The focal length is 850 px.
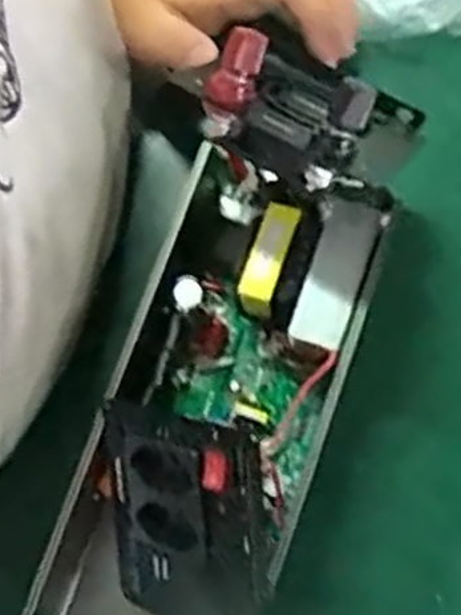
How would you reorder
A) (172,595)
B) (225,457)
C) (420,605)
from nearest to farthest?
(225,457), (172,595), (420,605)

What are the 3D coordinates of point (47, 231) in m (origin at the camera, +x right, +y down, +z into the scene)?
(-0.080, -0.033, 0.364)

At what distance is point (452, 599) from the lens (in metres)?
0.413

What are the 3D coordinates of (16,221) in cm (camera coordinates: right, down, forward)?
(-8.5, -3.4, 33.4)

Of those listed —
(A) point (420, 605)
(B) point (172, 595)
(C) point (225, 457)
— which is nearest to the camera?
(C) point (225, 457)

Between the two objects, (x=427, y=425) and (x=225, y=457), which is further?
(x=427, y=425)

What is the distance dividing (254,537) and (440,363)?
0.510 feet

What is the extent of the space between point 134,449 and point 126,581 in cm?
6.9

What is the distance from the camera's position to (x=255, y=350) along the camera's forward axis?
0.433 metres

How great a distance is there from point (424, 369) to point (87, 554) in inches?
7.72

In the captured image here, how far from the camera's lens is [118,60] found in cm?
43.4

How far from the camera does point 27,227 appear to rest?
344 millimetres

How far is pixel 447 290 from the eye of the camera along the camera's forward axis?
44.2 centimetres

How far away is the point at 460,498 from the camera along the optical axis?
421mm

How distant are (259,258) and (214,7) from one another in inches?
5.21

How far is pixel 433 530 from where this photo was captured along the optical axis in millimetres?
420

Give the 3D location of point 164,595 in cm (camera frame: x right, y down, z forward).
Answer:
(-2.9, 12.7, 37.4)

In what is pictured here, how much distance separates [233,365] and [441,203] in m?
0.141

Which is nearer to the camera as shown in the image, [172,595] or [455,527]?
[172,595]

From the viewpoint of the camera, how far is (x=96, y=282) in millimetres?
454

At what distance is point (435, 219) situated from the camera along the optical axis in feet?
1.482

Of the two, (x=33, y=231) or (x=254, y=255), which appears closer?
(x=33, y=231)

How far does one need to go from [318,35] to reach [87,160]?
12.8cm
